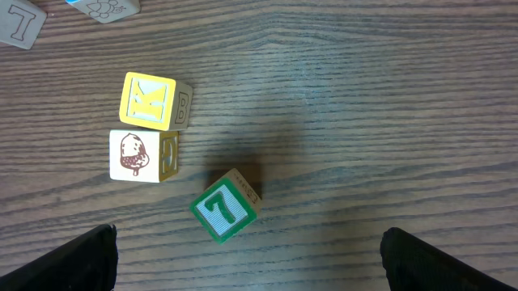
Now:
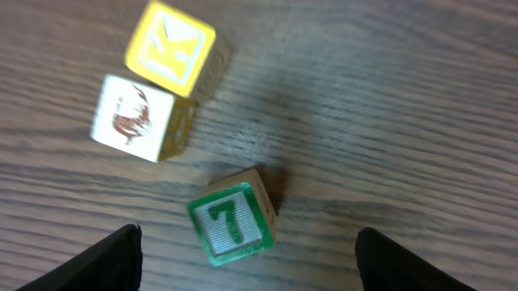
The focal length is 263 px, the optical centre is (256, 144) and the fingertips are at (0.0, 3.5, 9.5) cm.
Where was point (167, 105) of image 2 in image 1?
[156, 139]
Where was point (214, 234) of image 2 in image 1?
[213, 221]
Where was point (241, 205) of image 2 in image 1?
[227, 195]
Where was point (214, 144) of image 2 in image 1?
[200, 158]
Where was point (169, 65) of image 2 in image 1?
[149, 111]
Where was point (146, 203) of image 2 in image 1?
[162, 218]
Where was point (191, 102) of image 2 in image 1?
[174, 132]
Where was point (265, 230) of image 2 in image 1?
[248, 208]
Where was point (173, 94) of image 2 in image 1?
[158, 130]
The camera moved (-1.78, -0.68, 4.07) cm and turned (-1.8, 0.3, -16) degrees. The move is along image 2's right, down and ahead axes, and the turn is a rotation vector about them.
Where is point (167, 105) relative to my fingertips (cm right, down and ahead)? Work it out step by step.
Same point in image 1: (156, 139)
Lens distortion: small
Corrected for the turn = (156, 139) rotated by (1.8, -0.3, 16) degrees = (161, 103)
Parallax in x = 161 - 167 = -6 px, too small to triangulate
Estimated depth ≈ 10.7 cm
Right of the camera = (x - centre x) * depth / focal length = (167 - 256) * 10.7 / 263 = -3.6 cm
Down from the camera = (y - centre y) * depth / focal length = (105 - 144) * 10.7 / 263 = -1.6 cm
From the fingertips = (right, down, depth) - fingertips = (-3.6, -1.6, 10.7) - (0.0, 3.5, 9.5) = (-3.6, -5.1, 1.2) cm
Between the fingers? no
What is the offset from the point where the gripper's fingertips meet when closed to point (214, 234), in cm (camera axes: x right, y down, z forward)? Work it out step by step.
Same point in image 1: (213, 221)
Lens distortion: small
Corrected for the turn = (213, 221) rotated by (1.8, -0.3, 16) degrees = (194, 197)
Parallax in y = 197 - 234 = -37 px
Pixels from centre = 197 - 144 = 53 px
Depth = (focal length * move down - pixels from centre * move ahead) / parallax = (263 * (-0.68) - 53 * 4.07) / (-37) = (-178.84 - 215.71) / (-37) = -394.55 / (-37) = 10.7 cm
Right of the camera = (x - centre x) * depth / focal length = (214 - 256) * 10.7 / 263 = -1.7 cm
Down from the camera = (y - centre y) * depth / focal length = (234 - 144) * 10.7 / 263 = 3.7 cm
From the fingertips = (right, down, depth) - fingertips = (-1.7, 3.7, 10.7) - (0.0, 3.5, 9.5) = (-1.7, 0.2, 1.2) cm
Between the fingers? maybe
